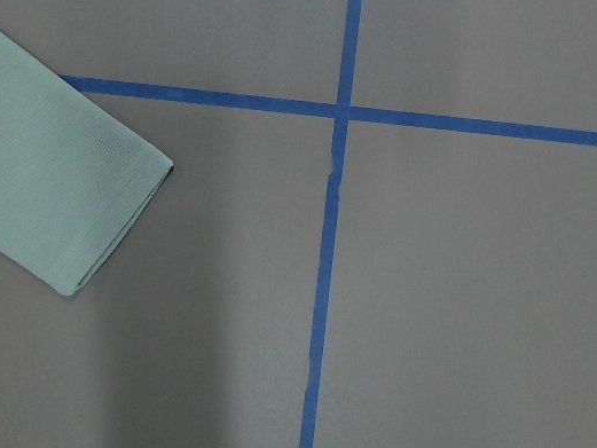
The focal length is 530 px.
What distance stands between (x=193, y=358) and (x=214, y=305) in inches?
1.65

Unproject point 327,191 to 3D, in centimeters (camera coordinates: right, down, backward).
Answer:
(2.1, -2.3, -38.3)

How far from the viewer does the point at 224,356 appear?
0.39 metres

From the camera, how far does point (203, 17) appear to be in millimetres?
374

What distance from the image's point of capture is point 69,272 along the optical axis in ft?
1.26

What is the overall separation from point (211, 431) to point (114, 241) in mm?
156

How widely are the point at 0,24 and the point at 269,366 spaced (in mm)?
311

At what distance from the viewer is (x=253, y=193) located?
383 mm

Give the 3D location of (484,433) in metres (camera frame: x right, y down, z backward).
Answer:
(0.138, 0.156, -0.396)

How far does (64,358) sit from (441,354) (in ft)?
0.90

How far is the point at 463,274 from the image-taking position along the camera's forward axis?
1.274 feet

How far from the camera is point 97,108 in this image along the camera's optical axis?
1.235ft

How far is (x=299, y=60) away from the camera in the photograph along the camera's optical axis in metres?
0.38

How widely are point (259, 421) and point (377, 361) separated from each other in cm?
9.7

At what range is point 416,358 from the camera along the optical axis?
1.286 feet

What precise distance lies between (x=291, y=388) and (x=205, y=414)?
0.07m

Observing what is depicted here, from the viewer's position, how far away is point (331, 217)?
1.262ft

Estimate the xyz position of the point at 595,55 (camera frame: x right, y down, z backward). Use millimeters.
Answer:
(216, -122, -378)
